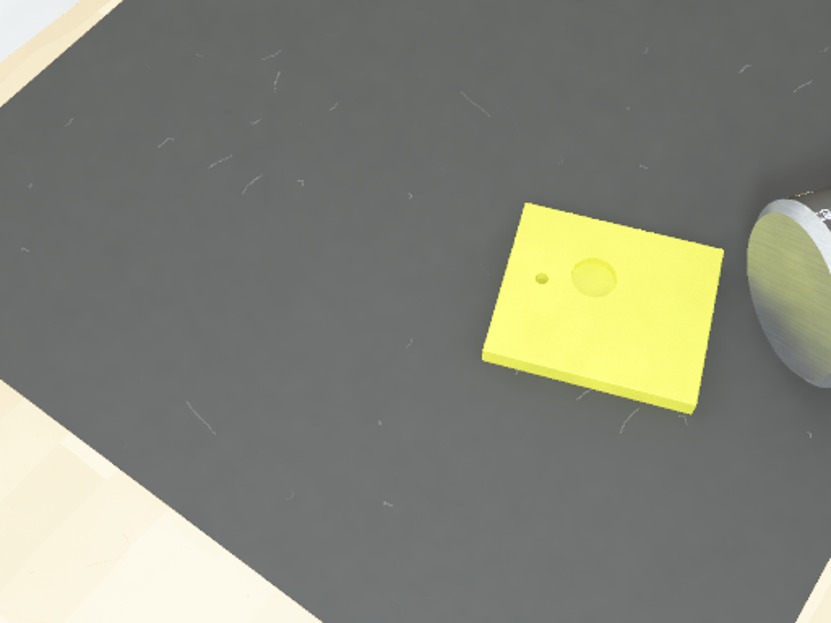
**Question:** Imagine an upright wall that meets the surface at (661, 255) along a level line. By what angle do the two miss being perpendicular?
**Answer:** 0°

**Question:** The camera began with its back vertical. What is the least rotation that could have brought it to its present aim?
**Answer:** 62°

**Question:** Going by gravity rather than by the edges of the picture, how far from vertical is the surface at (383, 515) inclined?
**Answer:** 90°

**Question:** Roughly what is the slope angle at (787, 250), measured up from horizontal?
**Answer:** 90°

